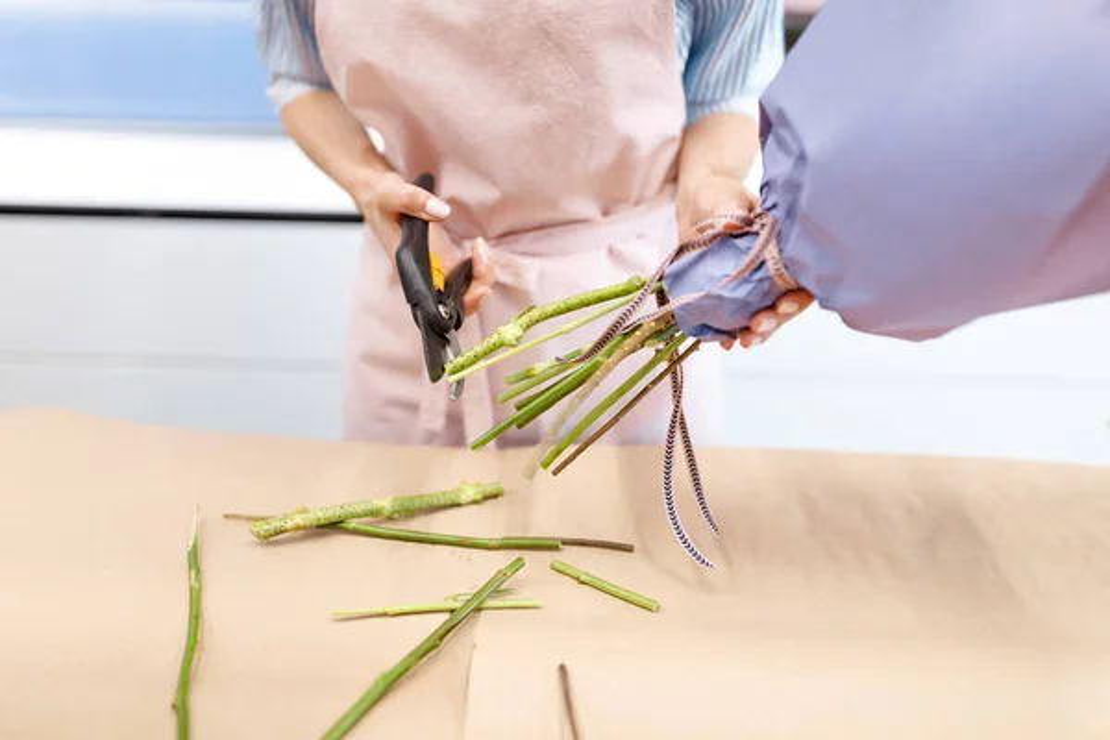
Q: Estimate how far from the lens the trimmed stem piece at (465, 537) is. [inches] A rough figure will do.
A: ~46 inches
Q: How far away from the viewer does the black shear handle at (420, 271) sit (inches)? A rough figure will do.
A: ~46 inches
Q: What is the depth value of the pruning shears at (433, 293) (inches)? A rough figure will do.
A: ~46 inches
